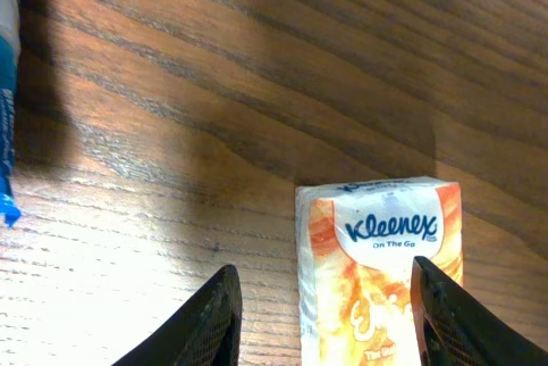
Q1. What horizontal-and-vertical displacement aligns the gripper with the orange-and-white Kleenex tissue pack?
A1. right 0.7in; up 0.2in

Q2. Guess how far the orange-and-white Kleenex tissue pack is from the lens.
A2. about 4.5in

